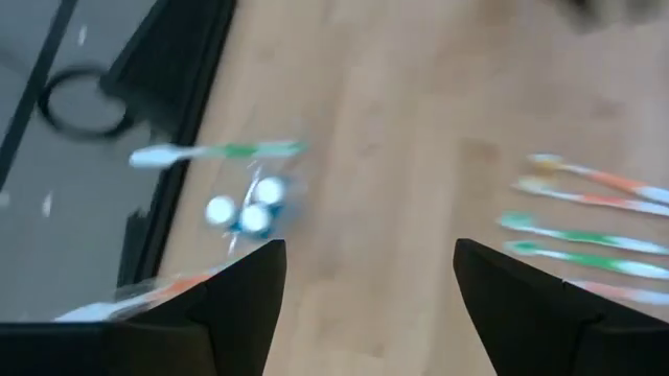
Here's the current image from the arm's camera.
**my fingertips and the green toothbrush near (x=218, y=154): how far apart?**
Approx. 31.6 centimeters

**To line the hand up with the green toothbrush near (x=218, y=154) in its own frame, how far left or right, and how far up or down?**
14.6 centimeters to the left and 3.6 centimeters down

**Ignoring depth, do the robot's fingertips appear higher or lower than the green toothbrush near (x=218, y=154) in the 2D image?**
Lower

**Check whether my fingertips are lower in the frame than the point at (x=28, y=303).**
No

